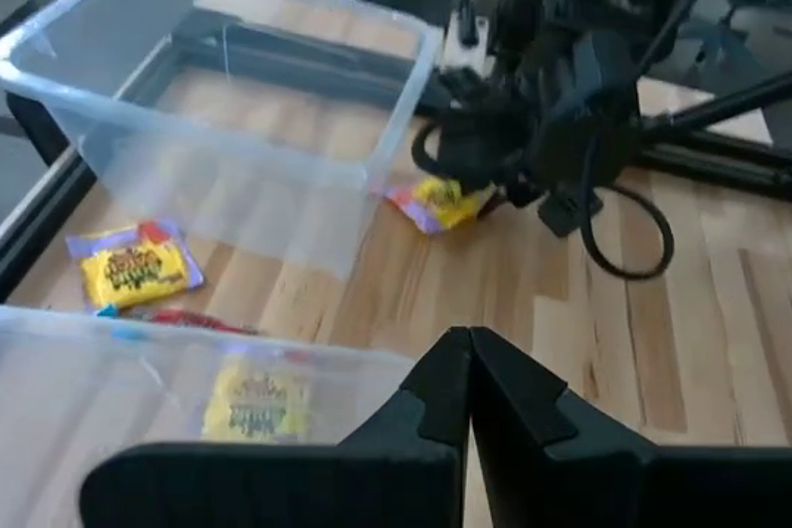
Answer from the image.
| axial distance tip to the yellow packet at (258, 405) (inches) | 8 |
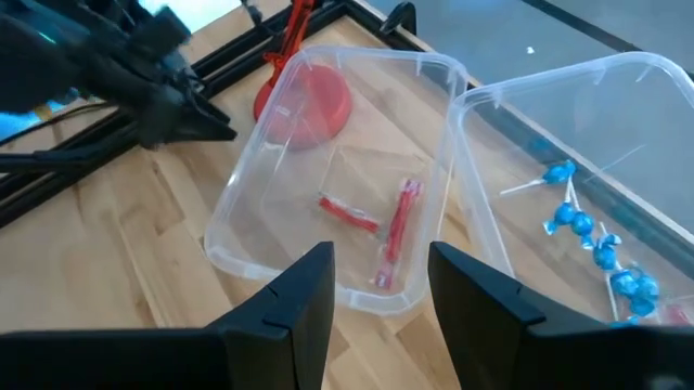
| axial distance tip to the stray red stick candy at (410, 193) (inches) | 13 |
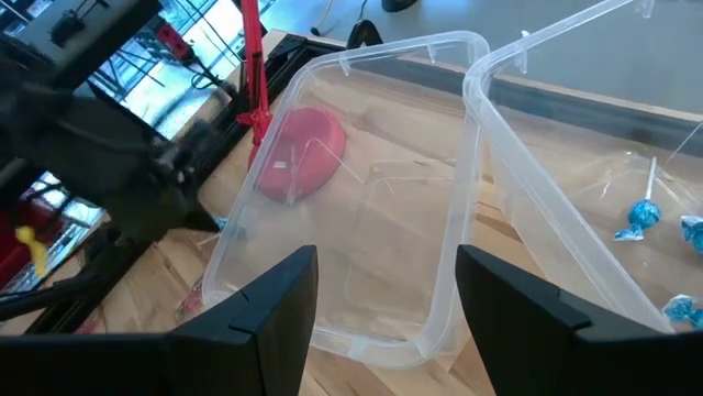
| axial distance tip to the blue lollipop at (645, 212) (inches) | 7 |
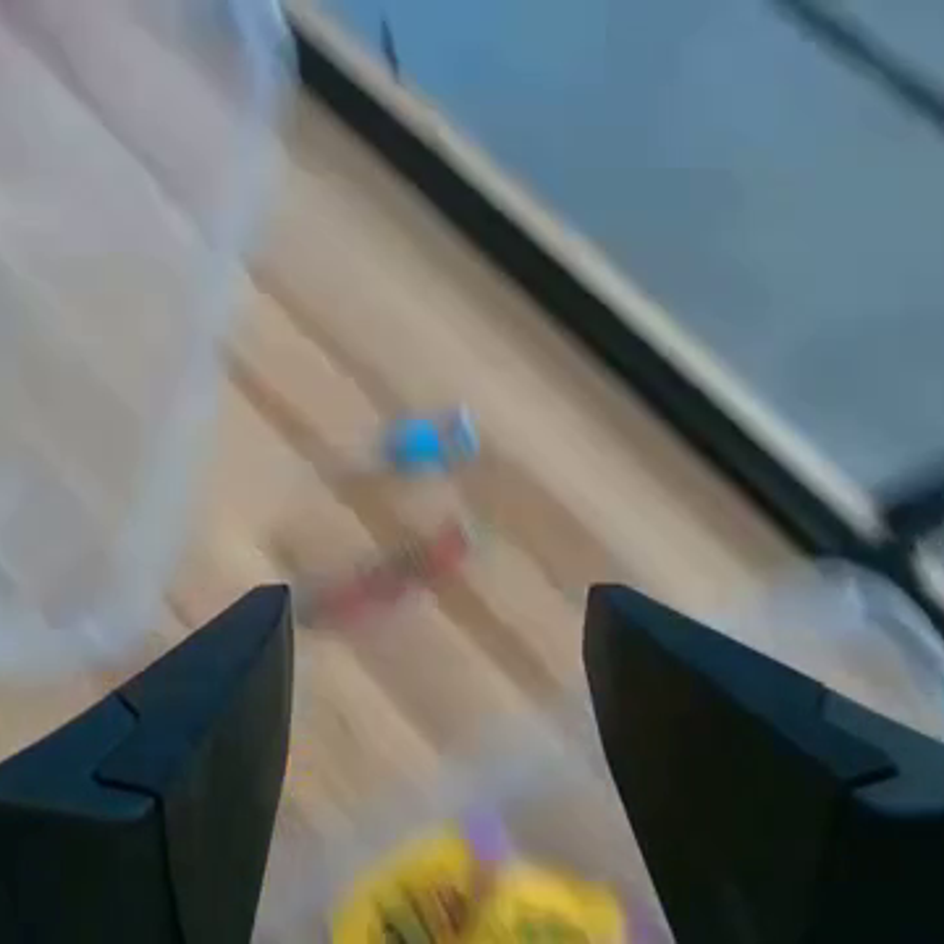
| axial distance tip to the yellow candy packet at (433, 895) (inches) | 6 |
